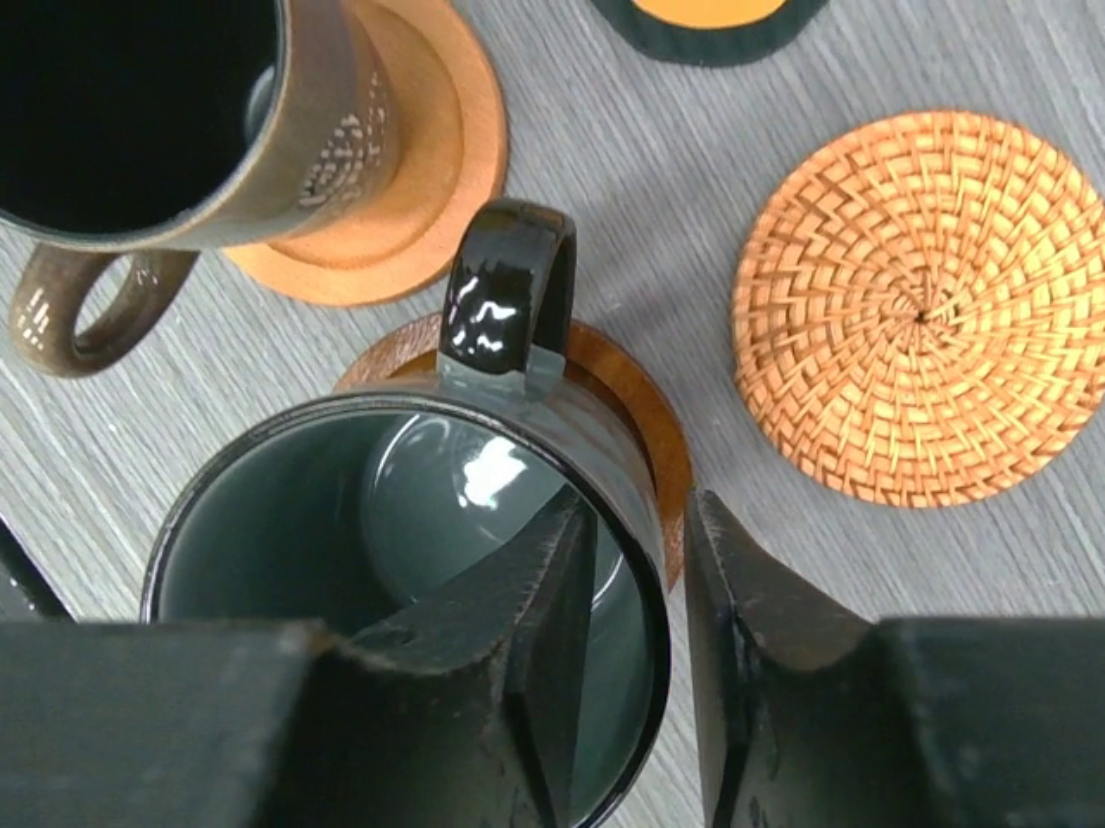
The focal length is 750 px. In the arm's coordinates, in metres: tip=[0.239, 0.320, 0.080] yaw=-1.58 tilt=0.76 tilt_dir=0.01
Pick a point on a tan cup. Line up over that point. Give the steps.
Tan cup: at (157, 130)
Spot straight below the gripper: (633, 501)
Offset right in the image ≈ -0.105 m
Offset up in the image ≈ 0.077 m
Image right, in the arm's axes = (cos(yaw), sin(yaw)) = (cos(-1.58), sin(-1.58)) = (-0.009, -1.000)
Image up, in the arm's axes = (-sin(yaw), cos(yaw)) = (1.000, -0.009)
Move = offset right * image right + offset up * image up = -0.105 * (-0.009, -1.000) + 0.077 * (1.000, -0.009) = (0.078, 0.104) m
Goal = tip + move = (0.239, 0.320) + (0.078, 0.104) = (0.317, 0.424) m
Length of the move = sqrt(0.078^2 + 0.104^2) = 0.130 m
Lined up before the move (within 0.02 m)? 0.130 >= 0.02, so no
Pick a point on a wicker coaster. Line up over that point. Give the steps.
Wicker coaster: at (931, 302)
Spot straight below the gripper: (633, 501)
Offset right in the image ≈ 0.079 m
Offset up in the image ≈ 0.042 m
Image right, in the arm's axes = (cos(yaw), sin(yaw)) = (cos(-1.58), sin(-1.58)) = (-0.009, -1.000)
Image up, in the arm's axes = (-sin(yaw), cos(yaw)) = (1.000, -0.009)
Move = offset right * image right + offset up * image up = 0.079 * (-0.009, -1.000) + 0.042 * (1.000, -0.009) = (0.041, -0.079) m
Goal = tip + move = (0.239, 0.320) + (0.041, -0.079) = (0.280, 0.241) m
Length of the move = sqrt(0.041^2 + (-0.079)^2) = 0.089 m
Lined up before the move (within 0.02 m)? 0.089 >= 0.02, so no
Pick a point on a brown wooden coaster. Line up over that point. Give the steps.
Brown wooden coaster: at (361, 263)
Spot straight below the gripper: (633, 501)
Offset right in the image ≈ -0.076 m
Offset up in the image ≈ 0.051 m
Image right, in the arm's axes = (cos(yaw), sin(yaw)) = (cos(-1.58), sin(-1.58)) = (-0.009, -1.000)
Image up, in the arm's axes = (-sin(yaw), cos(yaw)) = (1.000, -0.009)
Move = offset right * image right + offset up * image up = -0.076 * (-0.009, -1.000) + 0.051 * (1.000, -0.009) = (0.052, 0.076) m
Goal = tip + move = (0.239, 0.320) + (0.052, 0.076) = (0.291, 0.396) m
Length of the move = sqrt(0.052^2 + 0.076^2) = 0.092 m
Lined up before the move (within 0.02 m)? 0.092 >= 0.02, so no
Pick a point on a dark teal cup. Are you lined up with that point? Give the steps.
Dark teal cup: at (387, 482)
Spot straight below the gripper: (633, 501)
Offset right in the image ≈ -0.068 m
Offset up in the image ≈ -0.008 m, ignoring height (the point only appears above the landing spot because of the viewpoint)
Image right, in the arm's axes = (cos(yaw), sin(yaw)) = (cos(-1.58), sin(-1.58)) = (-0.009, -1.000)
Image up, in the arm's axes = (-sin(yaw), cos(yaw)) = (1.000, -0.009)
Move = offset right * image right + offset up * image up = -0.068 * (-0.009, -1.000) + (-0.008) * (1.000, -0.009) = (-0.007, 0.068) m
Goal = tip + move = (0.239, 0.320) + (-0.007, 0.068) = (0.232, 0.388) m
Length of the move = sqrt((-0.007)^2 + 0.068^2) = 0.068 m
Lined up (within 0.02 m)? 0.068 >= 0.02, so no
